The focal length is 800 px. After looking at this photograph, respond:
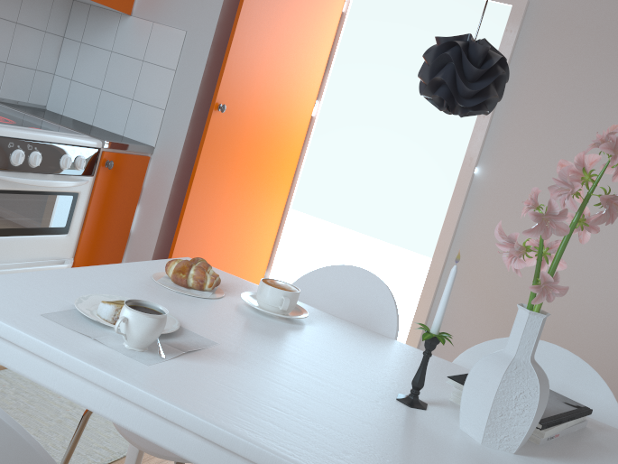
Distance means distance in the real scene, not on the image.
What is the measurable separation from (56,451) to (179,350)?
52.7 inches

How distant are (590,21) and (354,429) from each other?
314cm

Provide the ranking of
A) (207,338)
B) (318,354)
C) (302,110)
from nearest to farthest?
(207,338) < (318,354) < (302,110)

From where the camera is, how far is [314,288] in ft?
7.18

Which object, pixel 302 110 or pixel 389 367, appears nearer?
pixel 389 367

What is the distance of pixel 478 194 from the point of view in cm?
403

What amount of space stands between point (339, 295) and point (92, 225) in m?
1.70

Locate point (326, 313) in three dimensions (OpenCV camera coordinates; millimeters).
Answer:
(42, 197, 1938)

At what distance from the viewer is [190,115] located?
143 inches

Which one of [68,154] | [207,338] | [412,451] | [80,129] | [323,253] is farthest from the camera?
[323,253]

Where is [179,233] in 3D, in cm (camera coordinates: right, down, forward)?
(-59, 1, 365)

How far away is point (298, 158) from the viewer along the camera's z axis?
14.3ft

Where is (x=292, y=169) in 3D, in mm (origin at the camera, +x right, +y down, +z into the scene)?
(-88, -341, 4338)

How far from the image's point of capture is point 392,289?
1273cm

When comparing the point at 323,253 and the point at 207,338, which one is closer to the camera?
the point at 207,338

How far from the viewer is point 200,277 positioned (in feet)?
5.81

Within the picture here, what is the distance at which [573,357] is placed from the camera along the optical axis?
184 cm

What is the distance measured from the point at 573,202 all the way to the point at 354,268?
0.90 m

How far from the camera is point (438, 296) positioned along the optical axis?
13.5ft

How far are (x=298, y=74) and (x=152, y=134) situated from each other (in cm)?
84

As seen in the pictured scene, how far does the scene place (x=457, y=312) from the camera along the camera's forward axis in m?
4.09

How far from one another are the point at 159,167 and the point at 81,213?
1.51 feet

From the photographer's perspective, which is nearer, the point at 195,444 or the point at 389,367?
the point at 195,444
